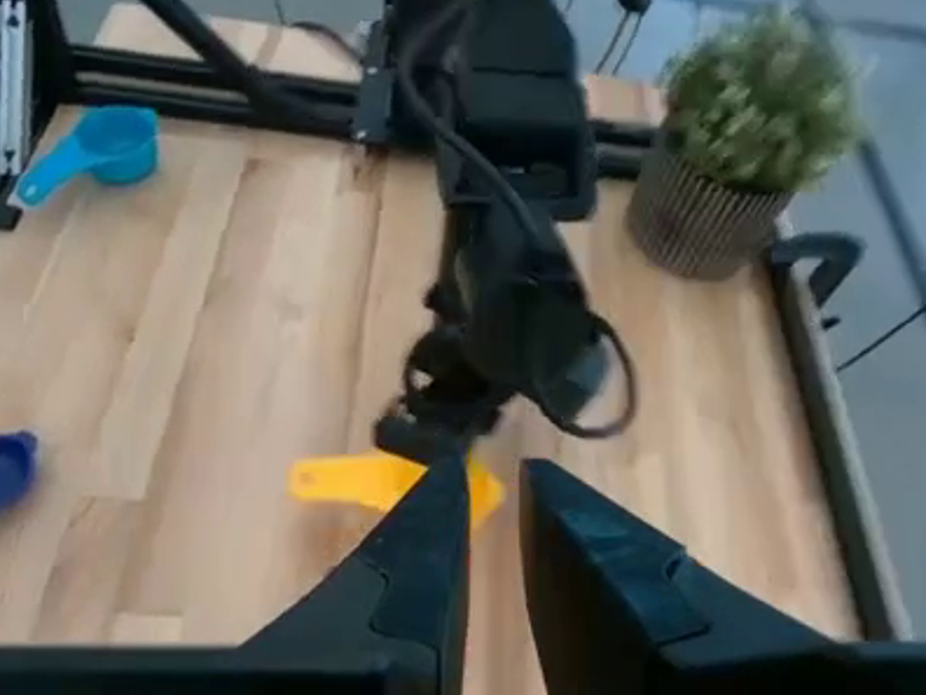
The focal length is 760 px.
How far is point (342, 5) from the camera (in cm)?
237.7
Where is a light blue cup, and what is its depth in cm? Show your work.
Location: (111, 148)
Opposite edges: (34, 162), (155, 137)
Apparent size = √((155 − 34)² + (162 − 137)²) = 124 px
Actual size ≈ 10.7 cm
Depth = focal length × actual size / apparent size = 760 × 10.7 / 124 = 65.6 cm
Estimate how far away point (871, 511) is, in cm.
59.8
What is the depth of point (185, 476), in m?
0.55
